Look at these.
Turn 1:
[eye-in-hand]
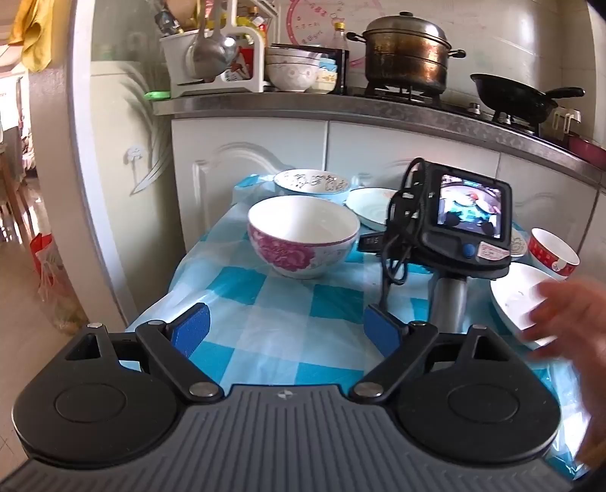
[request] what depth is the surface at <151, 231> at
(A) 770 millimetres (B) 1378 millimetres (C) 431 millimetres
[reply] (A) 770 millimetres
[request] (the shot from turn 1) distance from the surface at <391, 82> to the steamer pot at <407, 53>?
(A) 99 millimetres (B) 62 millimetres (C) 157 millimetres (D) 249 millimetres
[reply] (A) 99 millimetres
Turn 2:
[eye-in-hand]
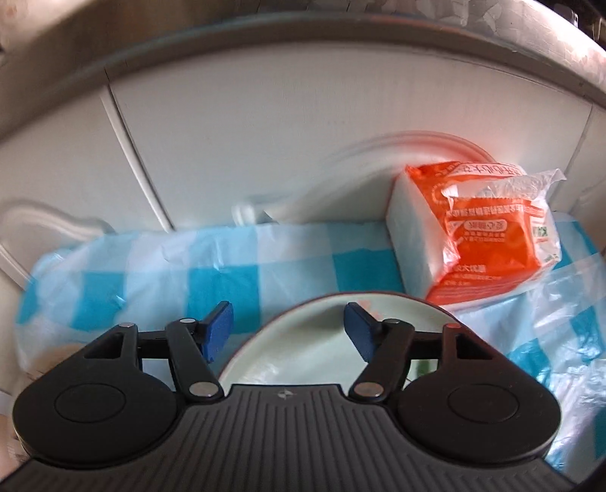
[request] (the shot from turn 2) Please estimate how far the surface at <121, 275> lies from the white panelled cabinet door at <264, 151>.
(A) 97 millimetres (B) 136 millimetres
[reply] (B) 136 millimetres
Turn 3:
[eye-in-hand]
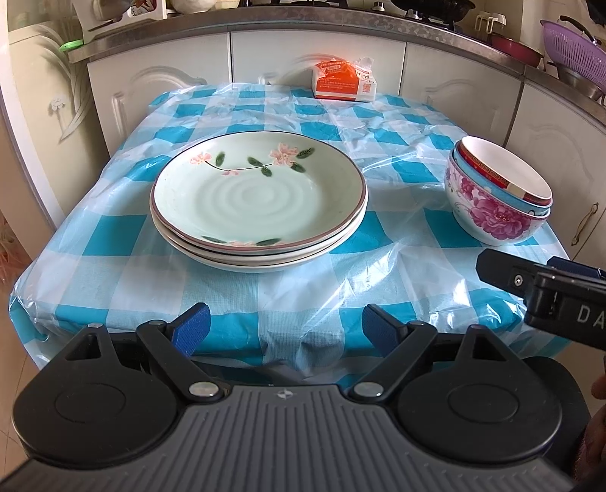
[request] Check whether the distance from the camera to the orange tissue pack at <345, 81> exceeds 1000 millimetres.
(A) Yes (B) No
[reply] (B) No
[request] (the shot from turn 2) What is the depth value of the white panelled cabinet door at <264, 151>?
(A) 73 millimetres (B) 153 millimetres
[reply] (B) 153 millimetres
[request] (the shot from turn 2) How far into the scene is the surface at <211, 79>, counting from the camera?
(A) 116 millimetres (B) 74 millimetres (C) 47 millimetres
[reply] (A) 116 millimetres
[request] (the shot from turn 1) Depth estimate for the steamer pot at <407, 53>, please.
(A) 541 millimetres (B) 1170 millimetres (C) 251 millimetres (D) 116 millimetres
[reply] (A) 541 millimetres
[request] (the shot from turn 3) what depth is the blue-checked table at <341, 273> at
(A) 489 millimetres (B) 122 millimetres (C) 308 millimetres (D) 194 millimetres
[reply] (D) 194 millimetres
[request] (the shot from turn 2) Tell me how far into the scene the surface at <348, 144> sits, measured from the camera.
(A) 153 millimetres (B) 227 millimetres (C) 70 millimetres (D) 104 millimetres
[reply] (A) 153 millimetres
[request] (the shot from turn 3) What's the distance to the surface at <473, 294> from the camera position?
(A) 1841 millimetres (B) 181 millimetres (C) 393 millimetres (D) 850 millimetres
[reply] (B) 181 millimetres
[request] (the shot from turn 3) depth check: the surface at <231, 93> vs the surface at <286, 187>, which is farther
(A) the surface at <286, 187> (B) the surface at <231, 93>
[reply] (B) the surface at <231, 93>
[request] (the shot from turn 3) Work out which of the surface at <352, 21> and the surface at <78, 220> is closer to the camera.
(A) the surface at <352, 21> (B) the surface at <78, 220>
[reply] (B) the surface at <78, 220>
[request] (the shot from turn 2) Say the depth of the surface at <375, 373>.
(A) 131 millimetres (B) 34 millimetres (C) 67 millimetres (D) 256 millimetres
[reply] (C) 67 millimetres
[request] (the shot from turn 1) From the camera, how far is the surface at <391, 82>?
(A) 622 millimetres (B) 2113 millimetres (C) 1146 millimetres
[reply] (A) 622 millimetres
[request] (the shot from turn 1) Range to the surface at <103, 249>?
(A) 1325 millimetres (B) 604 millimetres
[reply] (B) 604 millimetres
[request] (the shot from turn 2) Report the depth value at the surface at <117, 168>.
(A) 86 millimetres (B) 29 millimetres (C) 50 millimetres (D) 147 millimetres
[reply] (D) 147 millimetres
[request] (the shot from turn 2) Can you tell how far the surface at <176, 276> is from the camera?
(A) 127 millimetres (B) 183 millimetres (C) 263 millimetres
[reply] (B) 183 millimetres
